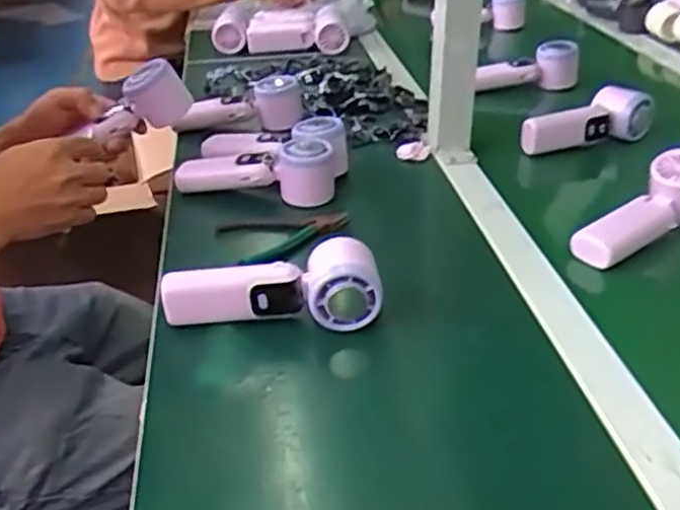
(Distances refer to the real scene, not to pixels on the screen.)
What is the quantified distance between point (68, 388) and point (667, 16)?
3.507 ft

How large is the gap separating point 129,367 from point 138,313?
7.4cm

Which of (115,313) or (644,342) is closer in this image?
(115,313)

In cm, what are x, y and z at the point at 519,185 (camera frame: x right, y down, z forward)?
(21.6, -8.4, 88.0)

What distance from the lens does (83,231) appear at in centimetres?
109.9

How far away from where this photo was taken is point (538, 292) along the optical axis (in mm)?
629

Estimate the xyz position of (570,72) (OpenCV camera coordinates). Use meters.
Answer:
(0.329, -0.261, 1.043)

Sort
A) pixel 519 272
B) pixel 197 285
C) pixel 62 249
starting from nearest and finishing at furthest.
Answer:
pixel 197 285 → pixel 519 272 → pixel 62 249

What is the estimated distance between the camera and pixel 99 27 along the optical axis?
1.506 meters

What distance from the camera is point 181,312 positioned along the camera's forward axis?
0.569 meters

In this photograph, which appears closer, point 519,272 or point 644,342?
point 519,272

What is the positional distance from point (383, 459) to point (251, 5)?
0.902 meters

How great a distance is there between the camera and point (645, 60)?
125.0 centimetres

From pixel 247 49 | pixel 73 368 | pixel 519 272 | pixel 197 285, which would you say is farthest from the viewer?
pixel 247 49

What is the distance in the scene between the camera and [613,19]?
4.217 ft

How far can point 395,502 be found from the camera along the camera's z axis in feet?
2.114

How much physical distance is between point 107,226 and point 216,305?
605 mm

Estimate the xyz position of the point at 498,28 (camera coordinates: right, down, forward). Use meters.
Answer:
(0.282, -0.404, 1.300)

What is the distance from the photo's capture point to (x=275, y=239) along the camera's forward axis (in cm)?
69.4

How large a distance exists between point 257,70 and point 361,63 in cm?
17.0

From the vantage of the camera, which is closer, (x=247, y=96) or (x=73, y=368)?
(x=73, y=368)

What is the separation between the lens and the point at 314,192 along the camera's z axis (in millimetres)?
754

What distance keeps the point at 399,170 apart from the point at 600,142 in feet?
0.817
